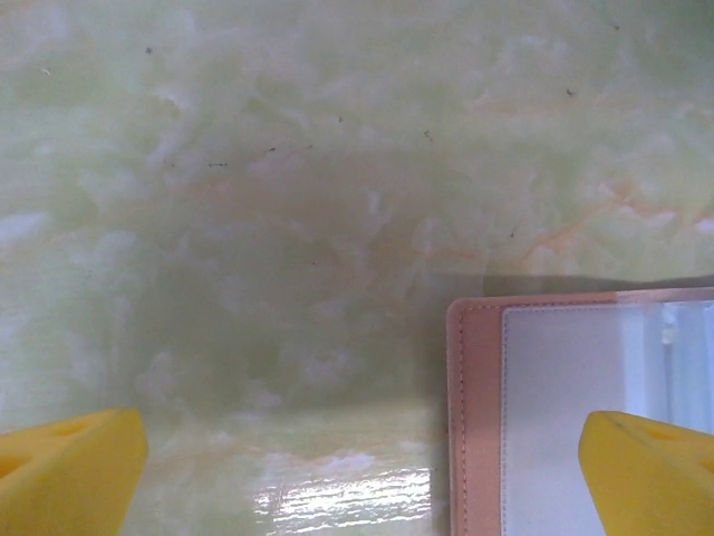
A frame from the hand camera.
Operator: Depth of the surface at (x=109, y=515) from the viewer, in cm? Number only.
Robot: 8.2
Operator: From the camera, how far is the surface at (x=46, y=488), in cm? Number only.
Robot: 6.5
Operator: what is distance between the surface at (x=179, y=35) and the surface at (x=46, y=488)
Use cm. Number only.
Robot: 12.5
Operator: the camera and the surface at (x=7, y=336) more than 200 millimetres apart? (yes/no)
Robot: no
